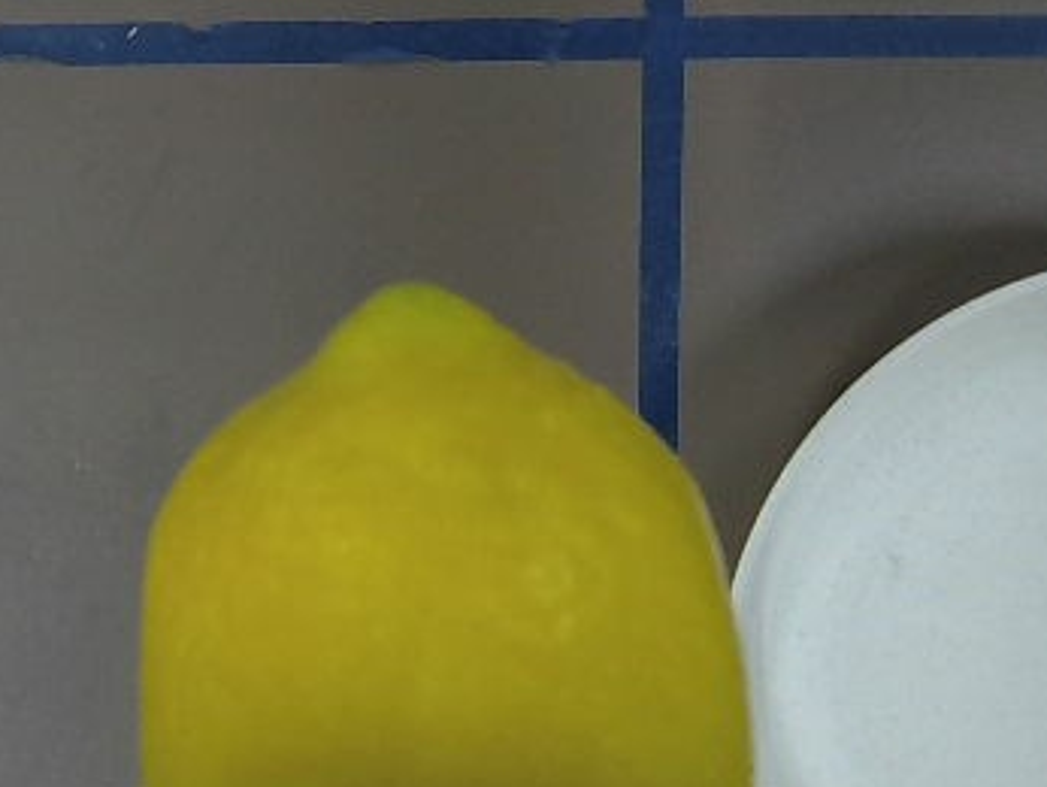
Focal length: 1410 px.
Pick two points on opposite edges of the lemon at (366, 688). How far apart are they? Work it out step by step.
Physical size ≈ 5.9 cm
Endpoints: (143, 688), (742, 688)
Size in pixels = 742 − 143 = 599 px
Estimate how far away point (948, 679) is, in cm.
35.5
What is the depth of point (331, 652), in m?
0.125
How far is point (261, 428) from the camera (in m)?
0.140
